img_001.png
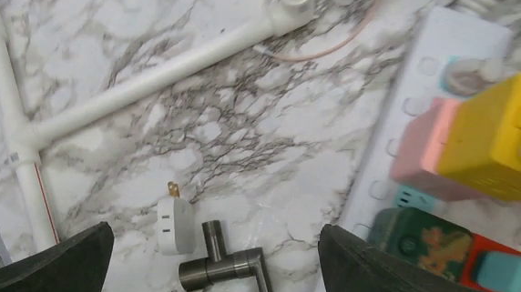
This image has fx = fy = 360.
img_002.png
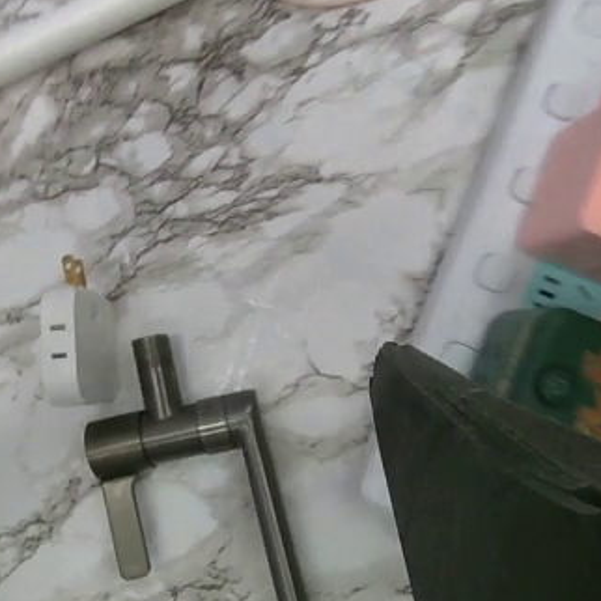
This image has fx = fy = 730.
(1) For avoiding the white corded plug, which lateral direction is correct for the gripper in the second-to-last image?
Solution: right
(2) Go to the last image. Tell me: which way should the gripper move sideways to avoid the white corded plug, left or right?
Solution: right
